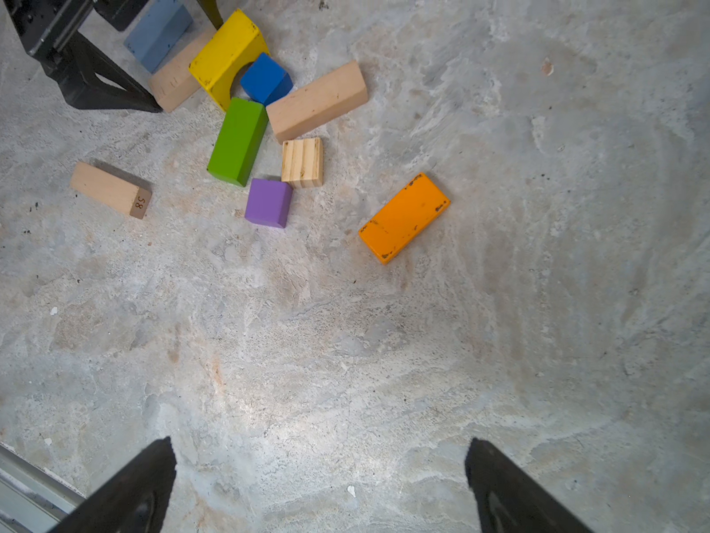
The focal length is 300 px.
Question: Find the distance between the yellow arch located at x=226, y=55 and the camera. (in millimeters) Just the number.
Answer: 230

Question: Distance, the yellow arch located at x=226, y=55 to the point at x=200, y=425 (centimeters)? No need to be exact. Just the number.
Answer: 27

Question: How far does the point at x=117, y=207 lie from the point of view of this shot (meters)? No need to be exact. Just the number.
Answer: 0.24

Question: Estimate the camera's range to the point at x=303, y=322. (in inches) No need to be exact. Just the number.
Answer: 9

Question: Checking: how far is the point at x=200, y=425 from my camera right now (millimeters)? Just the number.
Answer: 219

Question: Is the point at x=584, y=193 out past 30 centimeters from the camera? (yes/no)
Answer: No

